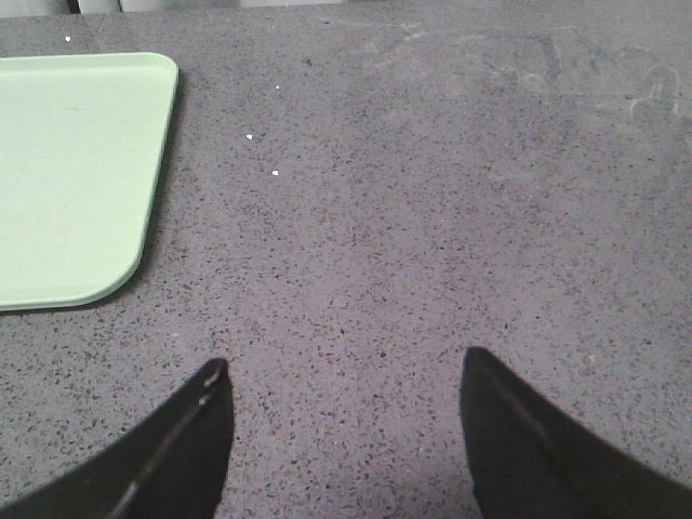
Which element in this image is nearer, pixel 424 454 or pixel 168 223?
pixel 424 454

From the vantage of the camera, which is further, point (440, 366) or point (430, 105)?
point (430, 105)

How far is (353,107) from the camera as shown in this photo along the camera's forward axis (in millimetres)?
445

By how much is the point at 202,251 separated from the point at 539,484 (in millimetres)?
296

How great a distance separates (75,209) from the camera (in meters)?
0.366

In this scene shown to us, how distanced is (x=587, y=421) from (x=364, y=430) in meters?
0.113

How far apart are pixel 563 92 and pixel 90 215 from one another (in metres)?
0.389

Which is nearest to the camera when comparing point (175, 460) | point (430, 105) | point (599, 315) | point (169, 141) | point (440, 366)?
point (175, 460)

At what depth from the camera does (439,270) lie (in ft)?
1.096

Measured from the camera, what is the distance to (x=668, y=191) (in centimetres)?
38.0

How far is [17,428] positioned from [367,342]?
0.603 ft

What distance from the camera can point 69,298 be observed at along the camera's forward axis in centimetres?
30.5

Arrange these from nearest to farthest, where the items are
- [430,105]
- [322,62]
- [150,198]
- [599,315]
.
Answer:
[599,315]
[150,198]
[430,105]
[322,62]

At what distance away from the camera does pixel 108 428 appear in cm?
27.0

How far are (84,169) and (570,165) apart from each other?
1.172 feet

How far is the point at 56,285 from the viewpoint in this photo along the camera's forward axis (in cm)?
32.2

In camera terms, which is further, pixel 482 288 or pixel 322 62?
pixel 322 62

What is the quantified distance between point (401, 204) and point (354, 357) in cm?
12.4

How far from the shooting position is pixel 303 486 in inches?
9.91

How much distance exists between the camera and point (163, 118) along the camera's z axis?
1.412 feet

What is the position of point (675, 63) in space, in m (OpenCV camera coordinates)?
(0.302, -0.167, 0.488)

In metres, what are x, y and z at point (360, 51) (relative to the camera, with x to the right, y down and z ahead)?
(0.017, -0.184, 0.503)

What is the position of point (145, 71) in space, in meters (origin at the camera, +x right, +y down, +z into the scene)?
(-0.174, -0.155, 0.474)
